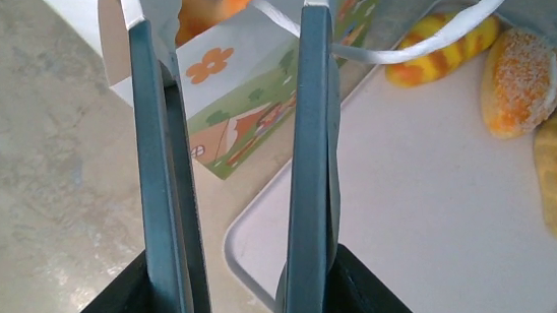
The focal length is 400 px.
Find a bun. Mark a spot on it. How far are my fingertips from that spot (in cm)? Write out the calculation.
Where the fingertips would meet: at (245, 264), depth ≈ 9.6 cm
Bun: at (521, 87), depth ≈ 35.4 cm
Ahead = object depth - fingertip depth = 35.4 - 9.6 = 25.8 cm
Right of the fingertips ≈ 25.3 cm
Down from the fingertips ≈ -6.9 cm
Straight-line distance = sqrt(ahead^2 + right^2 + down^2) = sqrt(25.8^2 + 25.3^2 + (-6.9)^2) = 36.8 cm
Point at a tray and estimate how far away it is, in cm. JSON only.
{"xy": [440, 201], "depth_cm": 38.5}
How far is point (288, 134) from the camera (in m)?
0.417
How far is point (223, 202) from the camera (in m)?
0.407
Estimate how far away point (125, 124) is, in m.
0.438
